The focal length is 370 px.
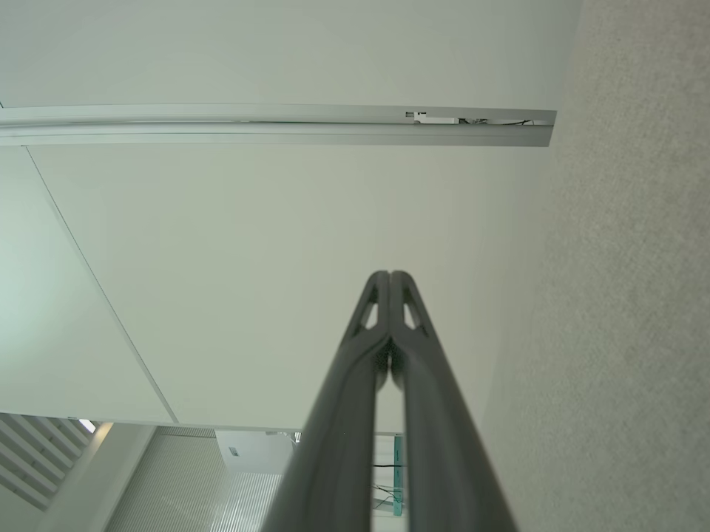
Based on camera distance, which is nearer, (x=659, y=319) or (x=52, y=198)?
(x=659, y=319)

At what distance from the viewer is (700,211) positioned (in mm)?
142

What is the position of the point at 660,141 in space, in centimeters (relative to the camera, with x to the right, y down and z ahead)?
(16.0, -6.6, 16.8)

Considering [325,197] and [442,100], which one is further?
[325,197]

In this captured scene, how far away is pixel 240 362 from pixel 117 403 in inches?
20.13

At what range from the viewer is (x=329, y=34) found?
55.8 centimetres

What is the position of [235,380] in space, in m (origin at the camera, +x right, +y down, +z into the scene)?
(-0.355, 0.344, 1.122)

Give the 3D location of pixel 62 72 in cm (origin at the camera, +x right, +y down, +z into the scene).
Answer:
(-50.1, -33.2, 64.3)

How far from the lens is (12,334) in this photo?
1077 mm

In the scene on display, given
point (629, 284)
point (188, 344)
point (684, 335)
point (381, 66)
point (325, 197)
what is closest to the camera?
point (684, 335)

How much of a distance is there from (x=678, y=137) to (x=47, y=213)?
104.8 cm

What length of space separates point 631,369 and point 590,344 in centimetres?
4.6

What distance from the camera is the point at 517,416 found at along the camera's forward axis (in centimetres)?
39.1

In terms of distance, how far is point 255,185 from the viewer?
2.413 ft

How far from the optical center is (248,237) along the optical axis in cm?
81.2

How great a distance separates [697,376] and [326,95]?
616mm

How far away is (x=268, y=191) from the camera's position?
74.1 centimetres

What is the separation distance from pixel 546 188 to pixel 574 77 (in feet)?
0.332

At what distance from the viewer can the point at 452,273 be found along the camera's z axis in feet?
2.645

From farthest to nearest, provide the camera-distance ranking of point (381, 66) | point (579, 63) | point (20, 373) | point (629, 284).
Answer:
point (20, 373) → point (381, 66) → point (579, 63) → point (629, 284)

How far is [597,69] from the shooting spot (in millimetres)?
238

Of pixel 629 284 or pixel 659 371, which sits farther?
pixel 629 284

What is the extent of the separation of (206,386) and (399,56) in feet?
3.441
